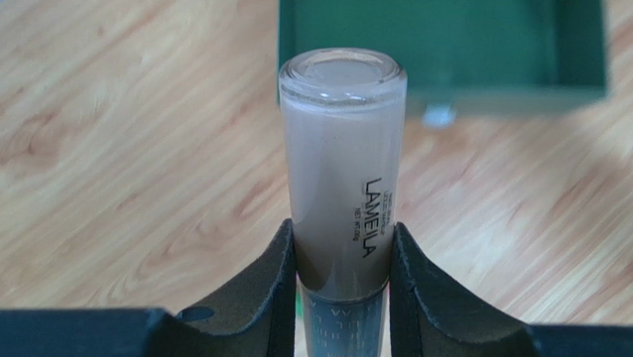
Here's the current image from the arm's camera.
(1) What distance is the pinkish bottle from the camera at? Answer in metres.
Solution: Estimated at 0.099 m.
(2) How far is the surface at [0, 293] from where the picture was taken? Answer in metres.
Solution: That's 0.462 m.
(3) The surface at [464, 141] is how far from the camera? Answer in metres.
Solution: Depth: 0.414 m.
